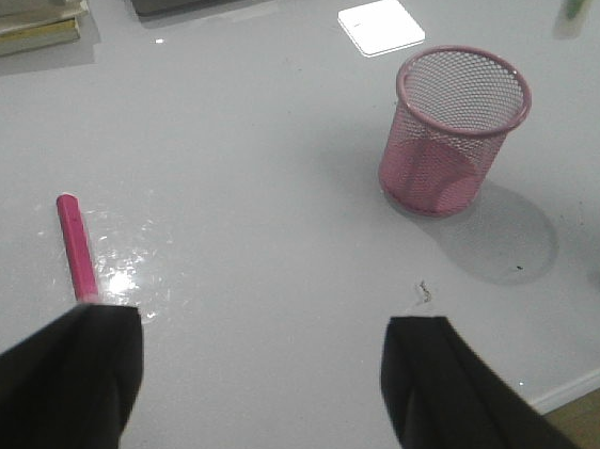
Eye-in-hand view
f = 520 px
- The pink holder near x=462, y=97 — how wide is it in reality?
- Probably around 79 mm.
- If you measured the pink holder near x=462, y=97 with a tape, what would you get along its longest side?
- around 125 mm
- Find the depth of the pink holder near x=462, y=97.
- Depth: 399 mm.
